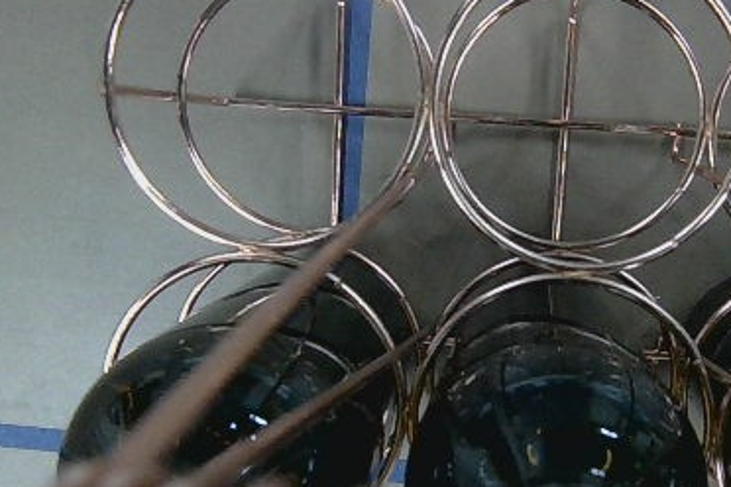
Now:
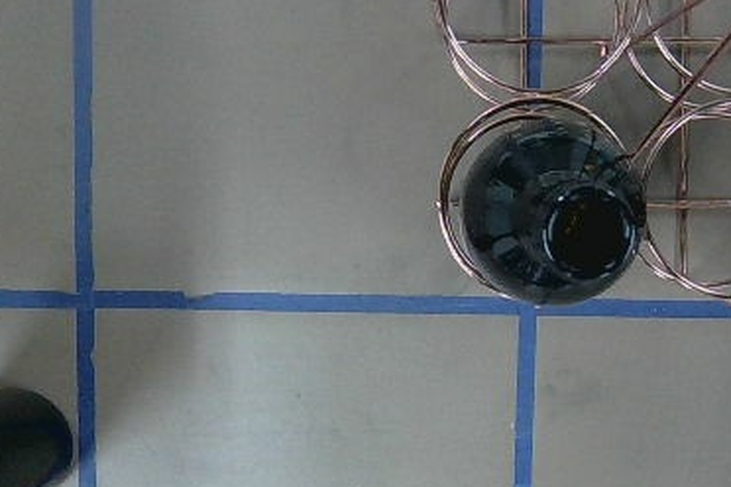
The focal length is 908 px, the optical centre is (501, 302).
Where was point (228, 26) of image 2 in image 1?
out of view
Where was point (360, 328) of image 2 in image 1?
hidden
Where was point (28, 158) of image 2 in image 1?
out of view
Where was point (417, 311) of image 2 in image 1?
hidden
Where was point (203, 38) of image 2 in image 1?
out of view
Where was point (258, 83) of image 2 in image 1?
out of view
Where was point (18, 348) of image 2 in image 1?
out of view
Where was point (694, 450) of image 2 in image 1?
out of view
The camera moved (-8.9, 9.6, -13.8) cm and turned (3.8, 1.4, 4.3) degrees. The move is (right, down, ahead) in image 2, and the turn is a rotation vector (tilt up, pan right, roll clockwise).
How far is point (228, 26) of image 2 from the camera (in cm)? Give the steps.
In image 1: out of view, so can't triangulate
Depth by eye ~ 48.9 cm
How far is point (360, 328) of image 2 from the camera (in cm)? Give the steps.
In image 1: hidden, so can't triangulate
Depth by eye ~ 50.5 cm
